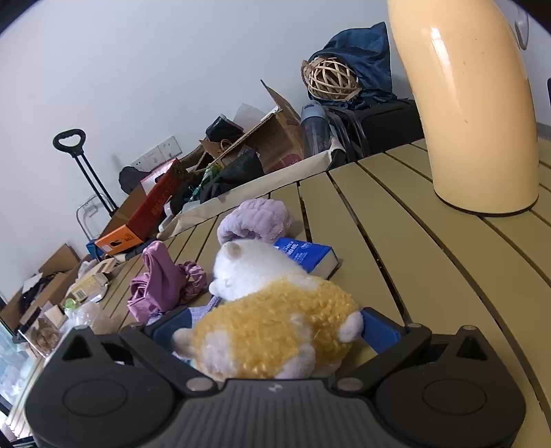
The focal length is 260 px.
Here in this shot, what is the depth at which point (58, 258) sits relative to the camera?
47.31 inches

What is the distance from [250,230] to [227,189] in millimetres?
279

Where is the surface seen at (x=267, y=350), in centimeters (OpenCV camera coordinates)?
(-0.4, 4.0, 9.4)

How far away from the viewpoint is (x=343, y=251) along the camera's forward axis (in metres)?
0.248

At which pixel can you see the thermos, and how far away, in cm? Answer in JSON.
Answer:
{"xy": [471, 102], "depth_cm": 13.8}

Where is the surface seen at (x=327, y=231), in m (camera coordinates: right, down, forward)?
(0.057, -0.019, 0.292)

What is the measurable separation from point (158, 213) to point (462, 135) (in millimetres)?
721

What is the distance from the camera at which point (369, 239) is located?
0.248m

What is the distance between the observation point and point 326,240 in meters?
0.278

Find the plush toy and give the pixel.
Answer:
(268,330)

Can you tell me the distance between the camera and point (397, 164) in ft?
1.196

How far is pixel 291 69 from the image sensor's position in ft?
2.683

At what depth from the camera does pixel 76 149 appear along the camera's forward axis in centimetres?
72.1

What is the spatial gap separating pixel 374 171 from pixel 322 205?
0.112 meters

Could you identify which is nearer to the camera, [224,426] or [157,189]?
[224,426]

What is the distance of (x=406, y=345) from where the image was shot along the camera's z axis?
0.240 ft

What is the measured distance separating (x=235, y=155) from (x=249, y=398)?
67.5cm

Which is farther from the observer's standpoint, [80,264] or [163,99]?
[80,264]

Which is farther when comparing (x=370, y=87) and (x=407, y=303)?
(x=370, y=87)
